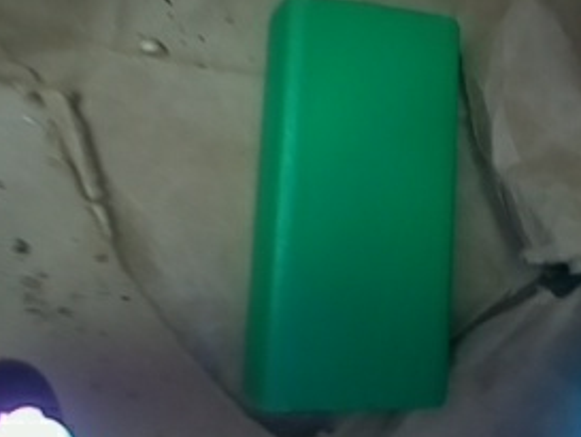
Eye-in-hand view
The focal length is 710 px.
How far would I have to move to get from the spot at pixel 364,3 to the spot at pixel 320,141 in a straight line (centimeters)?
2.6 centimeters.
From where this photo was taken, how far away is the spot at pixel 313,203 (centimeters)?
11.8 centimeters.
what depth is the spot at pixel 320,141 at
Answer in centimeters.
11.8 centimeters.
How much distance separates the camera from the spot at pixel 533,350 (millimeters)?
130 millimeters.
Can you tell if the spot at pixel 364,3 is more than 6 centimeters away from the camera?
Yes.
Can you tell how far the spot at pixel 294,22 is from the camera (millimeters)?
117 millimeters.
